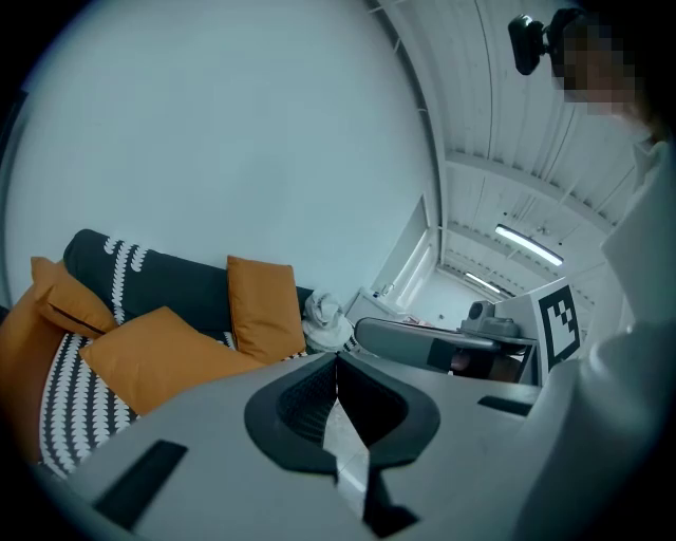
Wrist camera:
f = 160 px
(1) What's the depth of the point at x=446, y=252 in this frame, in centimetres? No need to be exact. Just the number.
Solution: 451
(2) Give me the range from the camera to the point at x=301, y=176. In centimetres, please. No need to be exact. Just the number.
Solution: 79
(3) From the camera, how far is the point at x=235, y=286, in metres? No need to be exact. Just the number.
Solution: 0.65
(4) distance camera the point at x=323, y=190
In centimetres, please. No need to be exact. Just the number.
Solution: 93
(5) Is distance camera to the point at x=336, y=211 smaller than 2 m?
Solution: yes
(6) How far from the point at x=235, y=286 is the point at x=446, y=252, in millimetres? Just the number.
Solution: 5547
